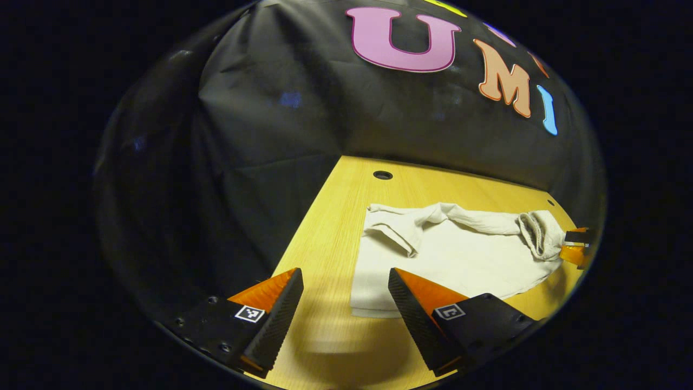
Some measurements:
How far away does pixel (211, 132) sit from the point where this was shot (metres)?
0.378 metres
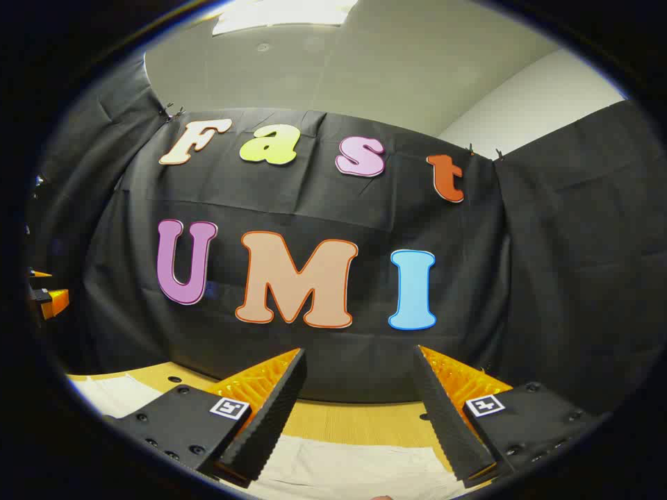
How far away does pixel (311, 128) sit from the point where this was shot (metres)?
0.786 metres
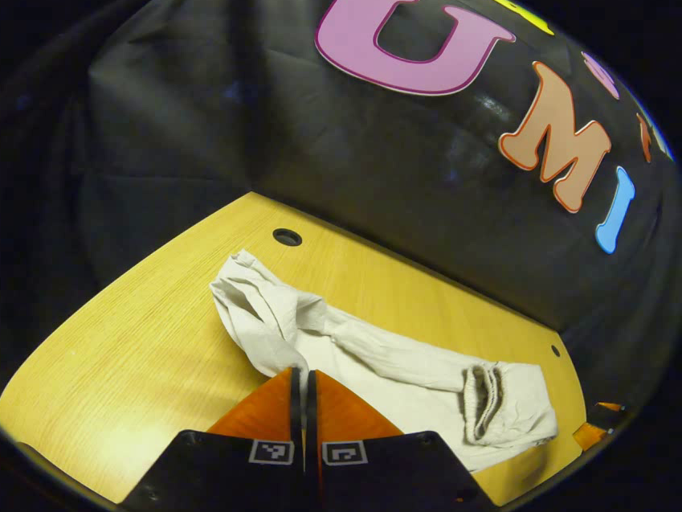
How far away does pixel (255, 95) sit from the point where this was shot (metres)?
0.357 metres
